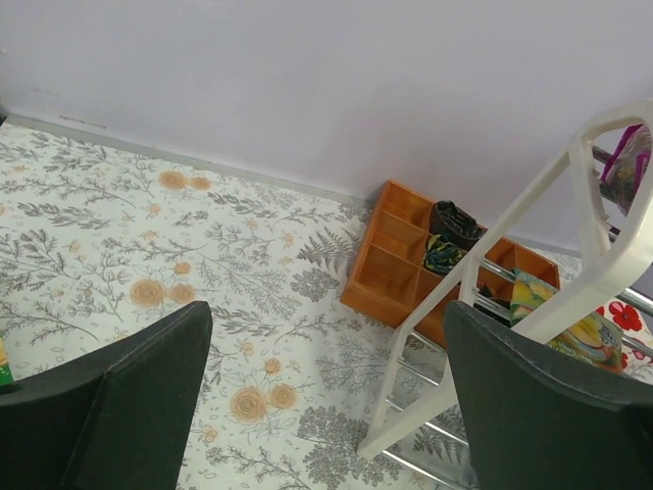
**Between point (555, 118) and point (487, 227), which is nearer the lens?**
Between point (487, 227) and point (555, 118), the one that comes first in depth is point (555, 118).

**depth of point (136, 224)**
The camera is separated from point (136, 224) by 23.3 inches.

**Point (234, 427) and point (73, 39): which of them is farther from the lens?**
Of point (234, 427) and point (73, 39), the one sitting further away is point (73, 39).

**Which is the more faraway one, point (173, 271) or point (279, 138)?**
Of point (173, 271) and point (279, 138), the camera is farther from point (279, 138).

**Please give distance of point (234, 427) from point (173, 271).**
The straight-line distance between point (234, 427) and point (173, 271) is 8.3 inches.

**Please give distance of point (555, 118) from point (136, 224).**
The real-world distance between point (555, 118) and point (136, 224) is approximately 25.6 inches.

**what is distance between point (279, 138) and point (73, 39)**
The direct distance between point (279, 138) and point (73, 39) works out to 11.8 inches.

